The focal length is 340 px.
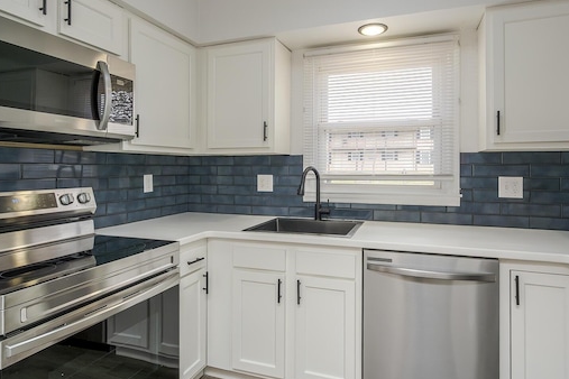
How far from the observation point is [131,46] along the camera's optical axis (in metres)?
1.89

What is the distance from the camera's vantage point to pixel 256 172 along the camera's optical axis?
2.62 metres

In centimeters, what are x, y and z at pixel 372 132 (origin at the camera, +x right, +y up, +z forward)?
(61, 39, 232)

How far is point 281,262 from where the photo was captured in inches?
73.8

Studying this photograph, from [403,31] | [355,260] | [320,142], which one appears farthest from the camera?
[320,142]

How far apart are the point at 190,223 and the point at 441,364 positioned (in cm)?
164

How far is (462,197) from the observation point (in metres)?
2.09

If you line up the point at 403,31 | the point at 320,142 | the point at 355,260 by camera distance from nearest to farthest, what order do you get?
the point at 355,260, the point at 403,31, the point at 320,142

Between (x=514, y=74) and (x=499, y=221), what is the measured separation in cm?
87

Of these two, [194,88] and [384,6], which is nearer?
[384,6]

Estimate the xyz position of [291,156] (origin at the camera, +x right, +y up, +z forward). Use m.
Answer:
(0.06, 0.25, 2.54)

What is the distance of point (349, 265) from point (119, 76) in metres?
1.51

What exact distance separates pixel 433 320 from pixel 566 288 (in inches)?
22.4

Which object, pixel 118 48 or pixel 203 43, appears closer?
pixel 118 48

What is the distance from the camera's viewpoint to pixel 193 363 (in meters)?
1.97

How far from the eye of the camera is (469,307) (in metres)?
1.54

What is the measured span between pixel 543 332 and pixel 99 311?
6.02 ft

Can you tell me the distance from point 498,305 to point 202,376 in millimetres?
1705

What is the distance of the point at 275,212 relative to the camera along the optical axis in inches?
101

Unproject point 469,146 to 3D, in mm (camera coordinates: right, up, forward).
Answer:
(1177, 274, 2078)

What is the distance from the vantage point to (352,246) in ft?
5.65

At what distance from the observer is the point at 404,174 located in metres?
2.23
